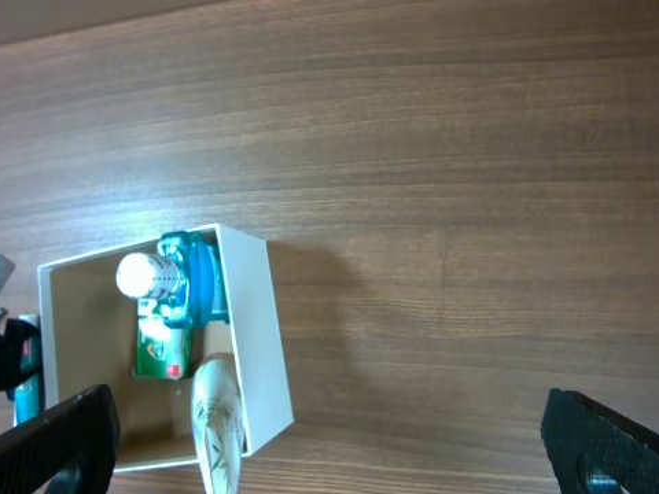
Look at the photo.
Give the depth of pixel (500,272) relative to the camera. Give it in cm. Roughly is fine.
41cm
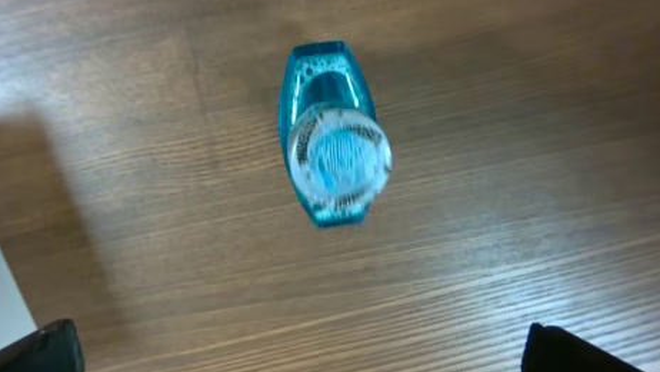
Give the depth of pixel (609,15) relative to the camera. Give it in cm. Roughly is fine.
31cm
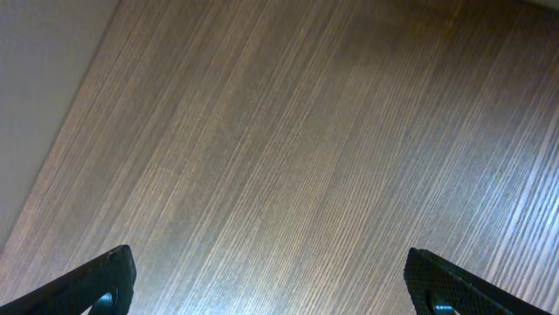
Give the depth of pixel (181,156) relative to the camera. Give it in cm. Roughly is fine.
33cm
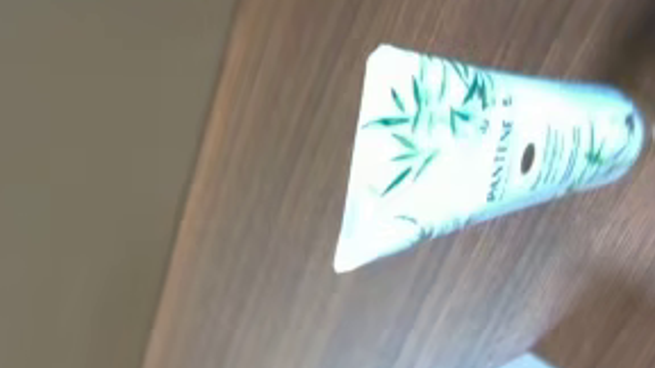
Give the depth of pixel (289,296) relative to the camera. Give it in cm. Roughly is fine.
57cm
